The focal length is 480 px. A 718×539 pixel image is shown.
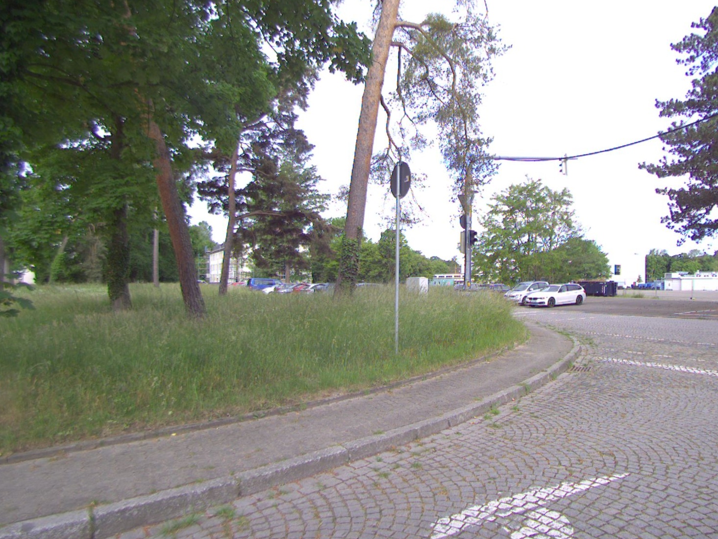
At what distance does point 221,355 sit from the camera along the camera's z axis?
20.4 ft

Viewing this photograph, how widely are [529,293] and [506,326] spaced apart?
20.2m

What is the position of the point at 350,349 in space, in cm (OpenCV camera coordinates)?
(-11, 120, 753)

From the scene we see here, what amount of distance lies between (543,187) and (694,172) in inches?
742

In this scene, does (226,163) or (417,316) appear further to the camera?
(226,163)

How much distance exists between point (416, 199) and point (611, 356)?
8.43m

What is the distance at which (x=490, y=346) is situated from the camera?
9.72 meters

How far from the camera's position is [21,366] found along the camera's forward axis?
5.39 m

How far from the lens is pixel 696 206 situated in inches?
1040

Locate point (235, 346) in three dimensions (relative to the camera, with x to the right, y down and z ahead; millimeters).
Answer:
(-1545, 943, 6240)

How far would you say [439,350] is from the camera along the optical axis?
8.46 metres

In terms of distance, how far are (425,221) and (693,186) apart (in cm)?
1968

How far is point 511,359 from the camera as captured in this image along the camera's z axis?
858cm

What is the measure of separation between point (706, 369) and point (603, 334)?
5949mm

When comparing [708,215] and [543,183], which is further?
[543,183]

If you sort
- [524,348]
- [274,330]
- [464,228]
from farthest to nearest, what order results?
1. [464,228]
2. [524,348]
3. [274,330]

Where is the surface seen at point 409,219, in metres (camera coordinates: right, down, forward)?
(1.85, -1.72, 17.31)

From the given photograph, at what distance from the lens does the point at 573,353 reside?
10.3 m

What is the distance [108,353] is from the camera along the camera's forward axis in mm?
5855

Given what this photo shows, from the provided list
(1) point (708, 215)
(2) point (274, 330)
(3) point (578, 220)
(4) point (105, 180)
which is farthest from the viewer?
(3) point (578, 220)

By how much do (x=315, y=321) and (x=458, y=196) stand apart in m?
9.17

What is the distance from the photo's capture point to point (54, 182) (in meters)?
16.7

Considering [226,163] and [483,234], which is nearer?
[226,163]
